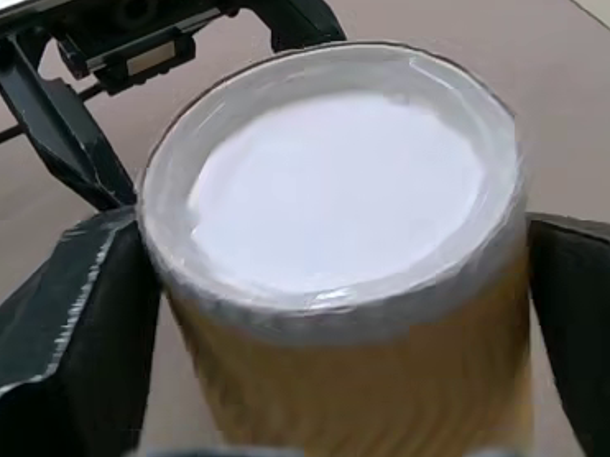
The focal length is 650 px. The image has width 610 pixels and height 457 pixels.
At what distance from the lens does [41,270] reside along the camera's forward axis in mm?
76

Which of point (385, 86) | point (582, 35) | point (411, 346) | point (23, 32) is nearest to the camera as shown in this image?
point (411, 346)

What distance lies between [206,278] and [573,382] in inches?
1.97

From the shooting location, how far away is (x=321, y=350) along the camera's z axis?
0.077 meters

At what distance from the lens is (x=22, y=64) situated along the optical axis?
7.08 inches

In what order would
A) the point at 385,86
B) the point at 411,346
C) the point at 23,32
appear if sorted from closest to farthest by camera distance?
the point at 411,346
the point at 385,86
the point at 23,32

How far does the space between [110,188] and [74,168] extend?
0.46 inches

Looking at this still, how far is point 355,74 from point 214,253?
0.132 ft

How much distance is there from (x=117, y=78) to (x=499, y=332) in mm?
162

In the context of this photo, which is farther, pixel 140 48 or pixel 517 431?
pixel 140 48

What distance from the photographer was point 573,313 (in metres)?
0.086

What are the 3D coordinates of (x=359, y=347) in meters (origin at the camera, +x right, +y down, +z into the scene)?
(0.006, 0.014, 0.077)

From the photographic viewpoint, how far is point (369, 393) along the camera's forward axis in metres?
0.080

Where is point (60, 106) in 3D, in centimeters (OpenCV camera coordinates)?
(-6.6, -3.3, 17.3)

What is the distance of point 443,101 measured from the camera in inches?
3.86

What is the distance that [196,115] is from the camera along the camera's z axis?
10.5 cm

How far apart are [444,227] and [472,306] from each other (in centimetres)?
1.0

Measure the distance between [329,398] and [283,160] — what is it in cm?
3.5

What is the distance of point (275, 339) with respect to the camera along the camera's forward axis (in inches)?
3.02

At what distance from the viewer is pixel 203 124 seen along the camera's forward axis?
0.341 feet

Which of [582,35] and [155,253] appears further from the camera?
[582,35]

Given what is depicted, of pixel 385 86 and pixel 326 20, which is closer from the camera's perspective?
pixel 385 86

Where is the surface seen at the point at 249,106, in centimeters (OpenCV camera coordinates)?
(-0.9, -2.0, 10.4)
